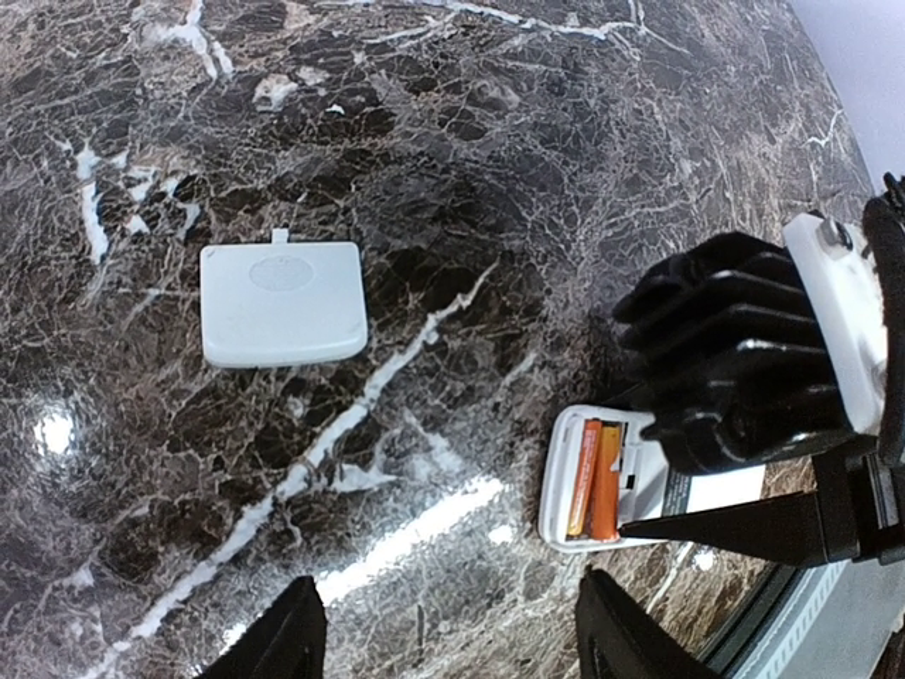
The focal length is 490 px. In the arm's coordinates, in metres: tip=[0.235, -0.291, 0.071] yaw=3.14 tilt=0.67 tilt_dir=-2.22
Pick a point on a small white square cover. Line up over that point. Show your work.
Small white square cover: pixel (280, 303)
Where the gripper would land: (372, 529)
Offset right in the image ≈ -0.029 m
Offset up in the image ≈ 0.070 m
Image right, in the arm's axes = (cos(yaw), sin(yaw)) = (cos(3.14), sin(3.14)) = (-1.000, 0.002)
Image up, in the arm's axes = (-sin(yaw), cos(yaw)) = (-0.002, -1.000)
Move = offset right · image right + offset up · image up = -0.029 · (-1.000, 0.002) + 0.070 · (-0.002, -1.000) = (0.029, -0.070) m
New position = tip + move = (0.235, -0.291) + (0.029, -0.070) = (0.264, -0.361) m
Length of the move = √(0.029² + (-0.070)²) = 0.076 m
Already lined up (within 0.02 m)? 0.076 ≥ 0.02, so no
